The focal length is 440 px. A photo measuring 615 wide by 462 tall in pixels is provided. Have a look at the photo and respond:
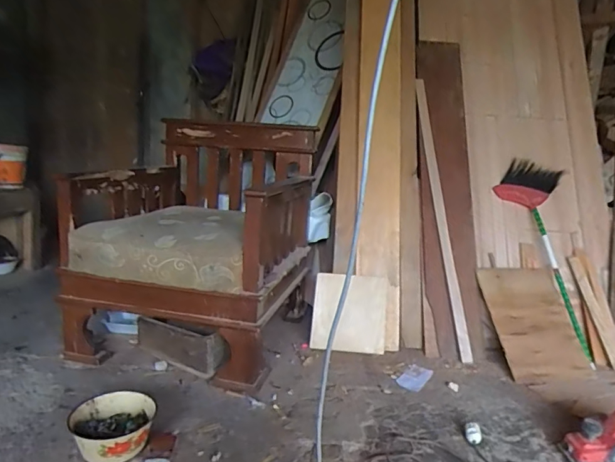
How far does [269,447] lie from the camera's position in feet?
3.430

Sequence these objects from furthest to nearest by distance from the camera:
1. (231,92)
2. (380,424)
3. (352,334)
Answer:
(231,92) → (352,334) → (380,424)

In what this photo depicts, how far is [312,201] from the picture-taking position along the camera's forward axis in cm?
180.6

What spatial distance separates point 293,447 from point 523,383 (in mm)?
804

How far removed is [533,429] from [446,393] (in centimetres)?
24.3

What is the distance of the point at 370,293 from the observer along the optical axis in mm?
1583

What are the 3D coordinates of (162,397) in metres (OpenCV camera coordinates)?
(-0.401, 0.459, 1.206)

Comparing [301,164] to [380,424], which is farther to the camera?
[301,164]

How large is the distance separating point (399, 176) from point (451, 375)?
0.771 metres

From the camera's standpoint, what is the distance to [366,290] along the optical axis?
1.584 m

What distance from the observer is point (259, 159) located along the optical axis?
6.092ft

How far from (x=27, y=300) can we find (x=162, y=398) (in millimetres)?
962

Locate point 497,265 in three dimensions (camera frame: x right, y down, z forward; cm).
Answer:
(73.4, 13.4, 168.6)

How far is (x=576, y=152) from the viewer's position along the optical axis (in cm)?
186.9

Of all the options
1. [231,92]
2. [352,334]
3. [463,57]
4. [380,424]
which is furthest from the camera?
[231,92]

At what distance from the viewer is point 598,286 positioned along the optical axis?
5.553ft

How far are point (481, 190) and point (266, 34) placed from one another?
1569mm

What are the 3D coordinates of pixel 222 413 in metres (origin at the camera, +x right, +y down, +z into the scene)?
(-0.224, 0.483, 1.152)

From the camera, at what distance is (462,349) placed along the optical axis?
60.91 inches

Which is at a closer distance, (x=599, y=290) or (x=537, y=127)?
(x=599, y=290)

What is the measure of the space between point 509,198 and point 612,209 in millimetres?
494

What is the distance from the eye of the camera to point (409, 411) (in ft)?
4.001
